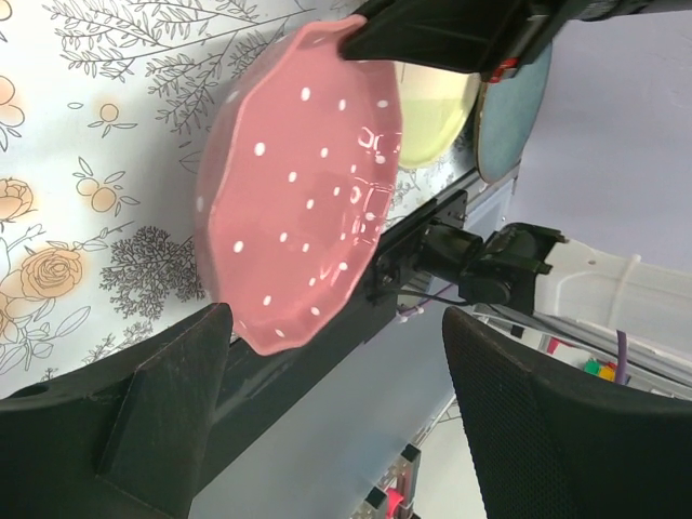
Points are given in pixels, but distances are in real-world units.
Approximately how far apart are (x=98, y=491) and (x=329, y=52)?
0.741ft

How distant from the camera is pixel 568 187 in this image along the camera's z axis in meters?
0.653

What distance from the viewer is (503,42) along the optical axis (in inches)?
8.80

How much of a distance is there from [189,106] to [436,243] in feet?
1.050

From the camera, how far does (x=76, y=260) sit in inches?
8.25

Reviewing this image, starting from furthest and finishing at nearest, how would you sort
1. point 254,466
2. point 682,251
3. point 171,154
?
point 682,251 > point 254,466 > point 171,154

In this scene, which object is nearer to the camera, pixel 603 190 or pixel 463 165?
pixel 463 165

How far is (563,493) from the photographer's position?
0.229ft

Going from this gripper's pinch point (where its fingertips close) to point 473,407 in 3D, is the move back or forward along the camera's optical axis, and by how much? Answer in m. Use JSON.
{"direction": "back", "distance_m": 0.035}

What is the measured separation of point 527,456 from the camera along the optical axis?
82mm

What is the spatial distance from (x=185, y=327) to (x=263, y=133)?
0.400ft

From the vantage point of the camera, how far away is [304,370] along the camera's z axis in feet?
1.348

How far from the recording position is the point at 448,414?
243.2 centimetres

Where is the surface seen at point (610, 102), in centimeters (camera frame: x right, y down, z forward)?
(36.7, -21.7, 56.3)

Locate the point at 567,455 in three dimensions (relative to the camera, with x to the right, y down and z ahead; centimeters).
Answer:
(3.7, 3.1, 6.7)

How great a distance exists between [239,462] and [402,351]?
0.284 m

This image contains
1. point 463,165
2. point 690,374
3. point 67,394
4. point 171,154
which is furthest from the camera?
point 690,374

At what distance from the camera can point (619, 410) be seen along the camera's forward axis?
0.058m

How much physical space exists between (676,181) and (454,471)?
6.947 ft

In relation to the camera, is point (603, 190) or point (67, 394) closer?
point (67, 394)

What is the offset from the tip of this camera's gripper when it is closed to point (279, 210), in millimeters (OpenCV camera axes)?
(-32, -48, 93)

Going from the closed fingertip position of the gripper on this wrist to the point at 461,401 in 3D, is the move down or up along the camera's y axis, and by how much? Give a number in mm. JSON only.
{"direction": "down", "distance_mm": 23}

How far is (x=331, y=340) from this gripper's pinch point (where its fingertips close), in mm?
286

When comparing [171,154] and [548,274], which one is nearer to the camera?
[171,154]

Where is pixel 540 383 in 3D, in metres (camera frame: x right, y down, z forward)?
(0.038, 0.023, 0.080)

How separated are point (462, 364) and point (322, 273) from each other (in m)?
0.199

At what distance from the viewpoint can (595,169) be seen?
0.615 meters
